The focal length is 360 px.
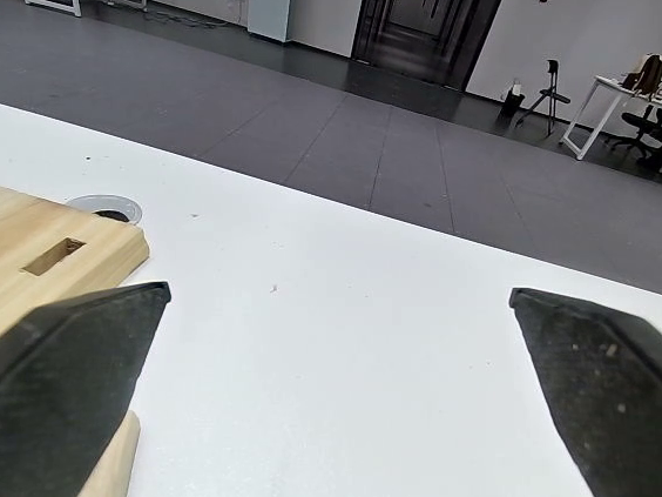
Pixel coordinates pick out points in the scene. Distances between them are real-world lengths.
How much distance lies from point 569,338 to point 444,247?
31.8 centimetres

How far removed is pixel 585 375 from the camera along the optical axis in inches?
2.60

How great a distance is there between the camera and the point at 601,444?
6.1 centimetres

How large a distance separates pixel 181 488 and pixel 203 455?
0.017 metres

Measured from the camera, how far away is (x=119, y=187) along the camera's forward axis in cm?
34.8

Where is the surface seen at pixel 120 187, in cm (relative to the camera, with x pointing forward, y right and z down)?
(34.9, -19.8, -5.7)

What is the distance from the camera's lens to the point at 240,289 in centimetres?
27.8

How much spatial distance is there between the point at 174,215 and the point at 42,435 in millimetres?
286

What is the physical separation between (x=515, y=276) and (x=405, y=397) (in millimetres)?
209

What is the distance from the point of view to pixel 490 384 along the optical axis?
0.250 m

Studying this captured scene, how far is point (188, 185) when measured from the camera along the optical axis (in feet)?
1.214

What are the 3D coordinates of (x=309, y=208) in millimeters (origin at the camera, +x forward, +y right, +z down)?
(383, -23, -42)

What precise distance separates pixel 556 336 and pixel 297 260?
0.256 metres

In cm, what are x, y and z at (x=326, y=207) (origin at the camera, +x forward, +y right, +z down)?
(39.0, -0.4, -4.4)

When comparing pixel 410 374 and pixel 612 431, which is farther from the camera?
pixel 410 374

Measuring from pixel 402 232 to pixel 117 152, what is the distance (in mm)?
312

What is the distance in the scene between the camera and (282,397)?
0.701ft

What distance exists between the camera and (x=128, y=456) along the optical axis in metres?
0.171

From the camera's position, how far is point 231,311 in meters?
0.259

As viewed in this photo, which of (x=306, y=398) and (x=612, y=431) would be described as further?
(x=306, y=398)

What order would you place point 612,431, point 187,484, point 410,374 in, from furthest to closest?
point 410,374
point 187,484
point 612,431

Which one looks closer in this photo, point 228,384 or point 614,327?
point 614,327

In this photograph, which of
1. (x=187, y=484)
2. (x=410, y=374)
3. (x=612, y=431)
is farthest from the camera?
(x=410, y=374)
